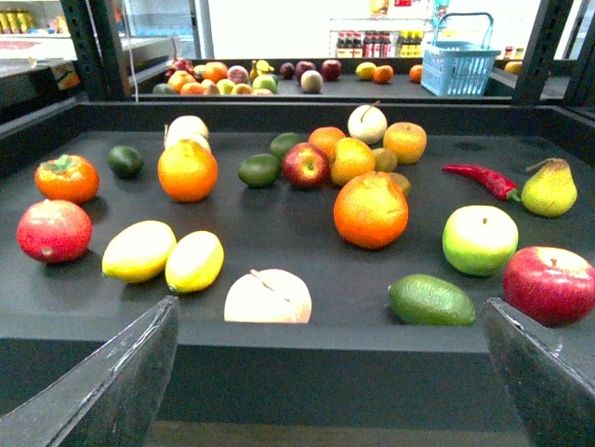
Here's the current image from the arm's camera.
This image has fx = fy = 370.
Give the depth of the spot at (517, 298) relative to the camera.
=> The camera is 14.0 inches from the spot at (517, 298).
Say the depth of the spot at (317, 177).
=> 25.5 inches from the camera.
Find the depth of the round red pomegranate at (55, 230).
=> It's 17.0 inches away.
